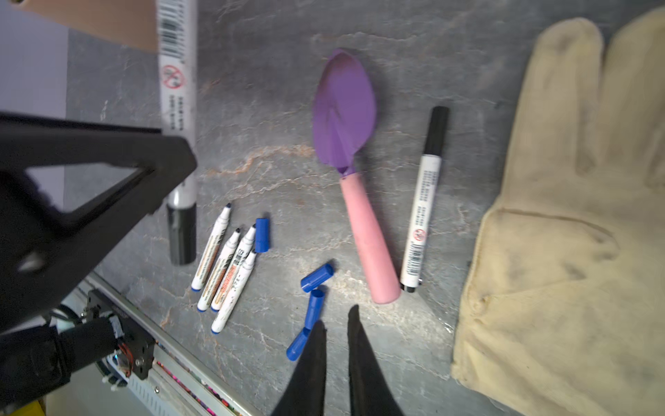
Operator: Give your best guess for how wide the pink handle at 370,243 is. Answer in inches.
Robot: about 0.9 inches
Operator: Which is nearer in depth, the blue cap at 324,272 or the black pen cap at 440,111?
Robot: the black pen cap
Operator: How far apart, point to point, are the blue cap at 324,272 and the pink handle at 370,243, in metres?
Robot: about 0.061 metres
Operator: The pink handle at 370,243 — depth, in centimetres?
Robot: about 18.4 centimetres
